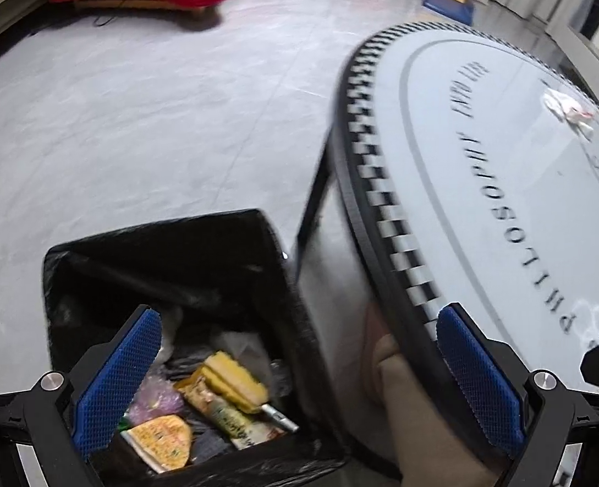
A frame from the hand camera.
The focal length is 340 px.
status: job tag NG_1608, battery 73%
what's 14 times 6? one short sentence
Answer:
14 times 6 is 84.
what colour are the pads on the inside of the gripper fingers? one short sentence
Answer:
The gripper pads are blue.
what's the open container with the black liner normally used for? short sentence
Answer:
It's used for collecting rubbish.
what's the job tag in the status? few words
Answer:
Job tag NG_1608
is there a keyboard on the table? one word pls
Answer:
No
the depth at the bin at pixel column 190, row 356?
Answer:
The bin at pixel column 190, row 356 sits 0.539 m from the camera.
